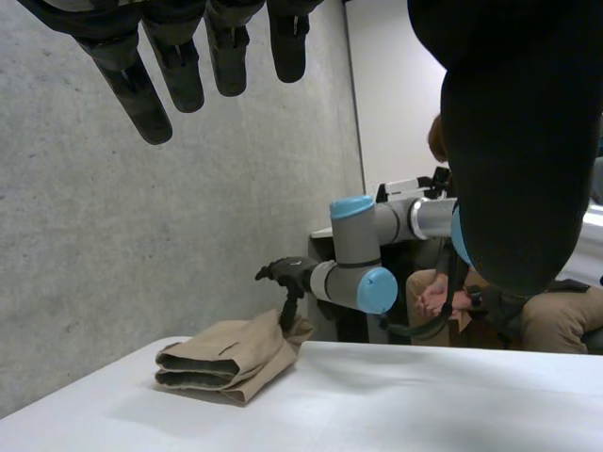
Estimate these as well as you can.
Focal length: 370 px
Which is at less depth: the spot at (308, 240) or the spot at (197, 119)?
the spot at (197, 119)
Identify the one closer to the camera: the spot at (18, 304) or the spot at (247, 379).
the spot at (247, 379)
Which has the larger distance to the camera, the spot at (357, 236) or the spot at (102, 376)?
the spot at (102, 376)
